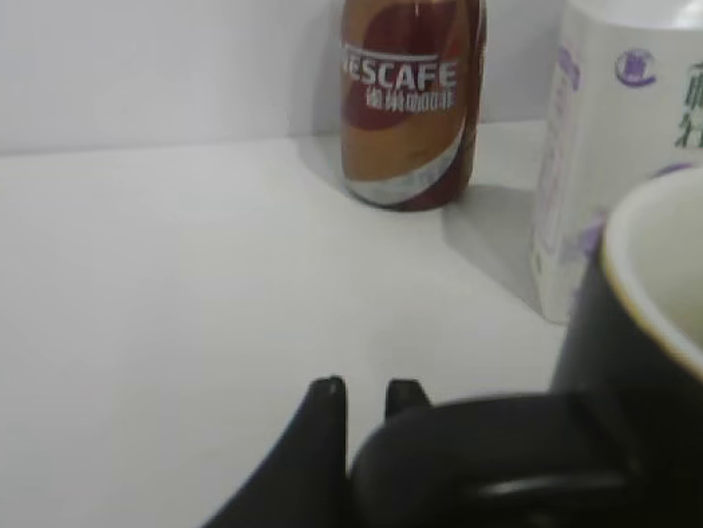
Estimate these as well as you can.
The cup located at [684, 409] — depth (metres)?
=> 0.066
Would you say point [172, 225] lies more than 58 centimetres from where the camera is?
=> Nope.
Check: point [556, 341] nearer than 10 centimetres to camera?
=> Nope.
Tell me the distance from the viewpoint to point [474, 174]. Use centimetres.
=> 30.2
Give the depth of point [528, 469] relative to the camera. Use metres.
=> 0.072
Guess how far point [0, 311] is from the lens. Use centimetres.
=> 21.4
